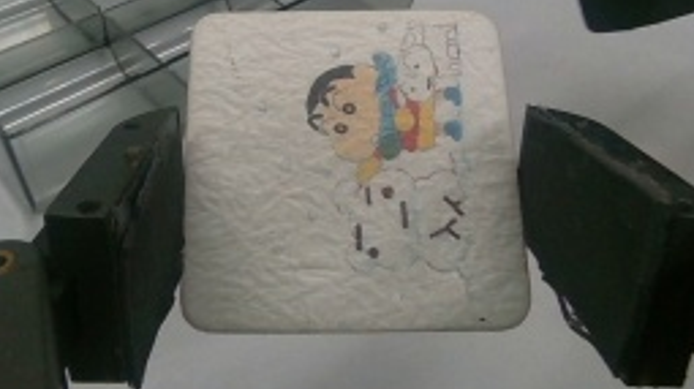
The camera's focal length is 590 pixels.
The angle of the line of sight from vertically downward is 40°.
